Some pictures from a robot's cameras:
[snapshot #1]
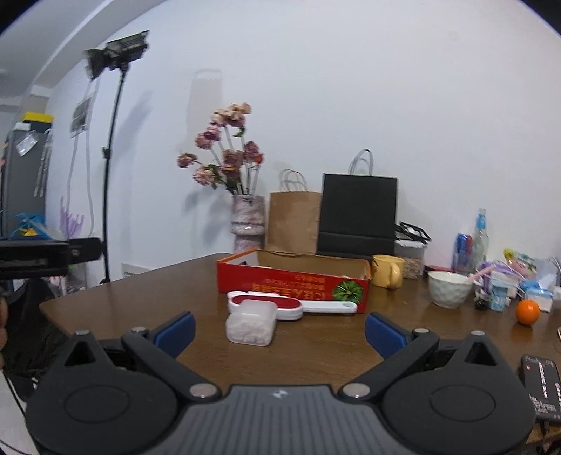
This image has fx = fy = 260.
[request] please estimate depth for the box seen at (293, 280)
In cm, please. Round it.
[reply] 52 cm or so.
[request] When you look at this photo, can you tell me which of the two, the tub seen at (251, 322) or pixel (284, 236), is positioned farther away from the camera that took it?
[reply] Pixel (284, 236) lies farther out.
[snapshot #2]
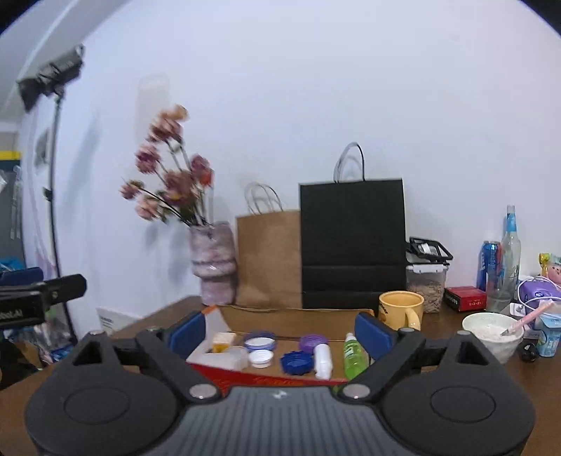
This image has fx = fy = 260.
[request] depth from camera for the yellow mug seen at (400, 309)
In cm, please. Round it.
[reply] 44 cm or so.
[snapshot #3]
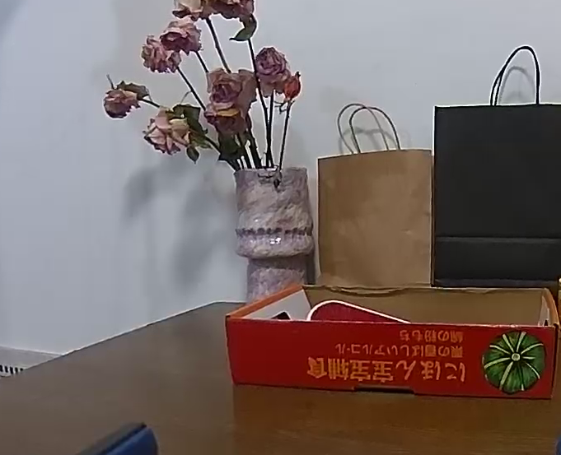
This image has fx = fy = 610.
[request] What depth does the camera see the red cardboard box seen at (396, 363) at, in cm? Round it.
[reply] Looks like 55 cm.
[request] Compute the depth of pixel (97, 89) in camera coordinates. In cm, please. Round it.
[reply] Pixel (97, 89) sits about 129 cm away.
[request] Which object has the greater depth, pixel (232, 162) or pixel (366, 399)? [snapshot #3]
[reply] Pixel (232, 162) is deeper.
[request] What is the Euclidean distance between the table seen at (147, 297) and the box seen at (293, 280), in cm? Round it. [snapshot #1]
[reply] Straight line: 31 cm.
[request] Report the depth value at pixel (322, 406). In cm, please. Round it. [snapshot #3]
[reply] Depth: 53 cm.
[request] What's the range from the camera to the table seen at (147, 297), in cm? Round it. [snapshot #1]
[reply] The depth is 49 cm.
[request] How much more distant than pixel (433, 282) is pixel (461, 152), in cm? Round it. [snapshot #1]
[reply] 21 cm, approximately.
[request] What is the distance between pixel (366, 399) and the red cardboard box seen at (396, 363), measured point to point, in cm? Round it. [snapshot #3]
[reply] approx 4 cm
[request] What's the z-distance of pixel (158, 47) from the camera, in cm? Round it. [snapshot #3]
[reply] I'd estimate 98 cm.
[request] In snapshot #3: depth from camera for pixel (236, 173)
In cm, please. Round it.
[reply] About 103 cm.
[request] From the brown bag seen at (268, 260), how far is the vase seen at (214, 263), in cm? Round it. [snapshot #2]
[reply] Straight line: 15 cm.
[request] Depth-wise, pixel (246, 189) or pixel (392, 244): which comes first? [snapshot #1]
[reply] Pixel (392, 244) is nearer the lens.
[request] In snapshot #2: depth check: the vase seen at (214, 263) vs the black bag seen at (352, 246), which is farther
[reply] The vase, by depth.
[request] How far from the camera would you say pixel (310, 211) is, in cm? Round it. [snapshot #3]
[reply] 104 cm, roughly.
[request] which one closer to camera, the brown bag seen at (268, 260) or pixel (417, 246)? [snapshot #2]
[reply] Should be pixel (417, 246).
